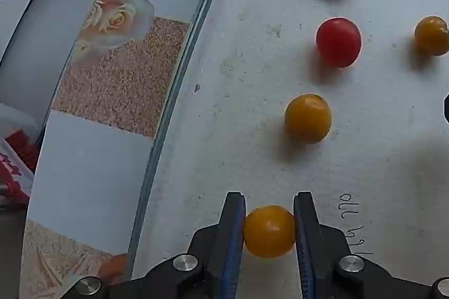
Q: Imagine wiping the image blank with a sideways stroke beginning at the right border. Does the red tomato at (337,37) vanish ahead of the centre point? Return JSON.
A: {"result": "yes"}
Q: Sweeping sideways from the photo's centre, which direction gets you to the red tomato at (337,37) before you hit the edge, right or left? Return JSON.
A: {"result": "right"}
